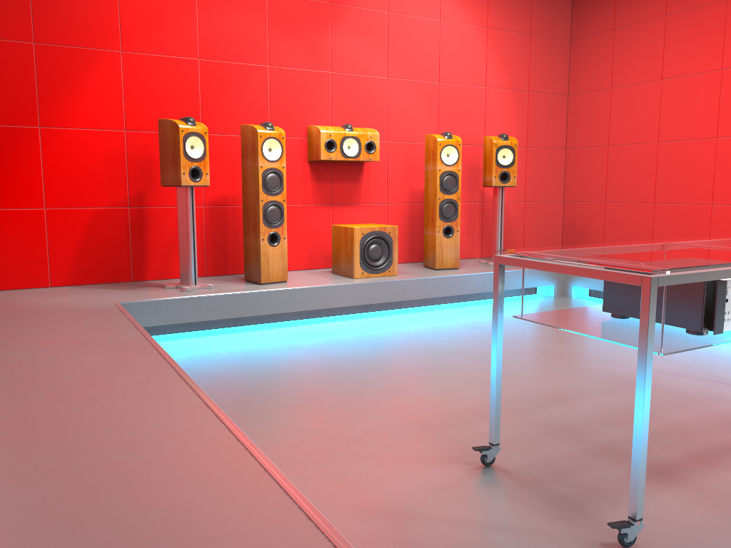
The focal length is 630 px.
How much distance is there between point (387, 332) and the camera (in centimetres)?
389

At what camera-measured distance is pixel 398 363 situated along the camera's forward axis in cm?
320

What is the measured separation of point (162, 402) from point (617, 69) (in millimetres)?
5064

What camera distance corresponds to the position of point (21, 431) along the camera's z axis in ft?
5.42

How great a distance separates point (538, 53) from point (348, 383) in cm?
417

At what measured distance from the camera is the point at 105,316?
3127mm

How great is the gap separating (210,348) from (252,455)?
6.83 feet

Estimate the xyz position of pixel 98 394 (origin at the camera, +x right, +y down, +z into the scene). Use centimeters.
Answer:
(-82, 37, 195)

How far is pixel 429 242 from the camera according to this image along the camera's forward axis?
4949 mm

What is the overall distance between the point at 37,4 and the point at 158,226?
1.51 m

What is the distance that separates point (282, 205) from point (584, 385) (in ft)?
7.33

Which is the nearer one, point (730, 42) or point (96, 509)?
point (96, 509)

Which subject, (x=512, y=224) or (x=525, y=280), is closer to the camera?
(x=525, y=280)

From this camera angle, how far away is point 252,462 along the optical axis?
1.46 metres

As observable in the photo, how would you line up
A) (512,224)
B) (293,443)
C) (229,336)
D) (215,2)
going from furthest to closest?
(512,224)
(215,2)
(229,336)
(293,443)

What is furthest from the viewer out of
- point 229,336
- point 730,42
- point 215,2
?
point 730,42

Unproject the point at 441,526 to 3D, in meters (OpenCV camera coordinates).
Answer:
(0.20, 0.66, 1.66)

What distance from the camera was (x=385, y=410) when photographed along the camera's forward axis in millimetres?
2521

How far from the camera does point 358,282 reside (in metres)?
4.22

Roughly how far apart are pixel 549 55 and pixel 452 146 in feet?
5.95

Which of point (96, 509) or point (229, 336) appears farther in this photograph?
point (229, 336)

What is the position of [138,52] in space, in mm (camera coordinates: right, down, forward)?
(-1481, -1444, 4123)

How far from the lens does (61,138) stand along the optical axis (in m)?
3.97
